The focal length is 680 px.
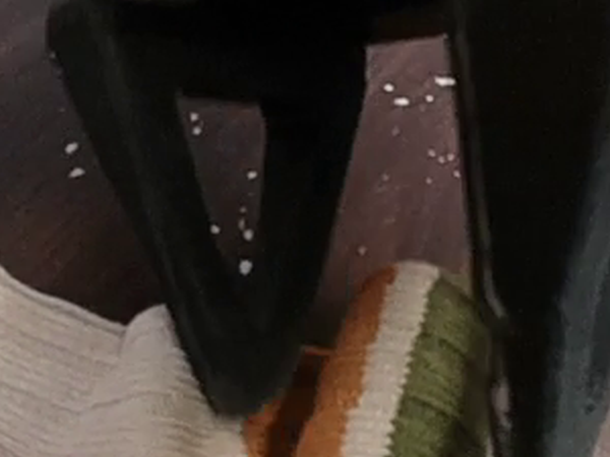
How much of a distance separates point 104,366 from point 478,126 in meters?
0.10

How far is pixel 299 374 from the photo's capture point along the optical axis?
0.14 meters

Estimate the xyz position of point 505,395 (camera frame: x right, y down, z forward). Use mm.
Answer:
(22, 18, 72)

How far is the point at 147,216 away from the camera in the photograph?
109mm

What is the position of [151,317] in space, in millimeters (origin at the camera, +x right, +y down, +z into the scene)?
(-31, 18, 135)

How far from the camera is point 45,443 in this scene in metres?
0.12

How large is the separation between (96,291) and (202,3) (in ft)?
0.23

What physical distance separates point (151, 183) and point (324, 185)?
41mm

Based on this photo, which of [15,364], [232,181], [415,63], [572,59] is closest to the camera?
[572,59]

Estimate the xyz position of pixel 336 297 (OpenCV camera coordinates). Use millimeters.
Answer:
(7, 16, 157)

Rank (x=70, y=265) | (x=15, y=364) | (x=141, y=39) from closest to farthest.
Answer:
(x=141, y=39) < (x=15, y=364) < (x=70, y=265)

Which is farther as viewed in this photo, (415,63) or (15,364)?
(415,63)

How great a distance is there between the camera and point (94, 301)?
0.482 feet

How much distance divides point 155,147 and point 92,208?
0.209 feet

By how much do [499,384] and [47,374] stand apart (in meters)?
0.09

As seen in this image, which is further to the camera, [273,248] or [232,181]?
[232,181]

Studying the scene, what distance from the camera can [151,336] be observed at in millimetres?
131

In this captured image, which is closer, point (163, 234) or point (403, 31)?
point (163, 234)

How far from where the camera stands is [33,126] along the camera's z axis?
181 mm

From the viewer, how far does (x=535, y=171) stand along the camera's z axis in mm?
60

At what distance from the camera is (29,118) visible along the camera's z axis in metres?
0.18

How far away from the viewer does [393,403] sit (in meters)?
0.10

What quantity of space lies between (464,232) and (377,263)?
1.10 inches
